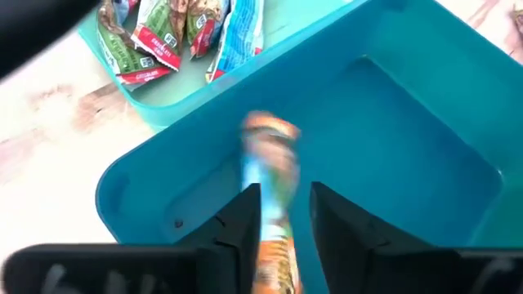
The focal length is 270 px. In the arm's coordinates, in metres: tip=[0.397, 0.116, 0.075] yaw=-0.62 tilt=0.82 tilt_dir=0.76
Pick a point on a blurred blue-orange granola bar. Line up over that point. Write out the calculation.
Blurred blue-orange granola bar: at (268, 176)
Where the gripper would land: (267, 216)
Offset right in the picture ≈ 0.001 m
Offset up in the picture ≈ 0.024 m
Picture right, in the arm's axes = (cos(yaw), sin(yaw)) = (cos(-0.62), sin(-0.62)) = (0.814, -0.581)
Picture up, in the arm's axes = (-sin(yaw), cos(yaw)) = (0.581, 0.814)
Move = offset right × picture right + offset up × picture up = 0.001 × (0.814, -0.581) + 0.024 × (0.581, 0.814) = (0.015, 0.019) m
Target = tip + move = (0.397, 0.116) + (0.015, 0.019) = (0.412, 0.135) m
Length of the move = √(0.015² + 0.019²) = 0.024 m
Lined up to begin with (within 0.02 m)? 0.024 ≥ 0.02, so no
